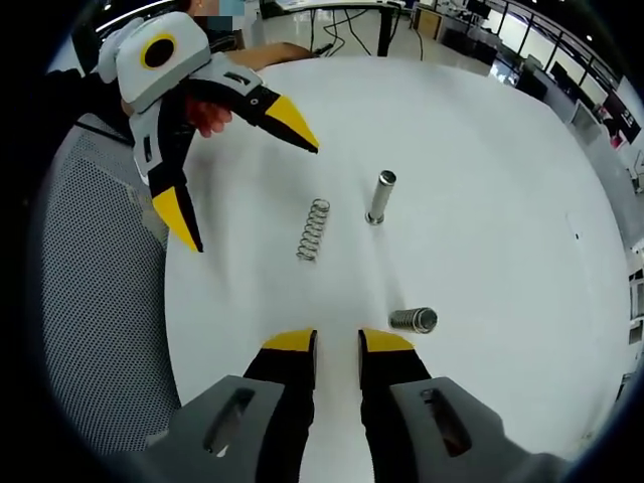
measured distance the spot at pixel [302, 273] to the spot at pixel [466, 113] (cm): 36.5
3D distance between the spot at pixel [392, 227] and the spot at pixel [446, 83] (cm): 38.8
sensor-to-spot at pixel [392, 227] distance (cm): 18.2
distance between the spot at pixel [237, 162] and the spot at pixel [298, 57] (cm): 35.9
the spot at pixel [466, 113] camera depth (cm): 26.3
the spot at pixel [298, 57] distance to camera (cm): 35.7
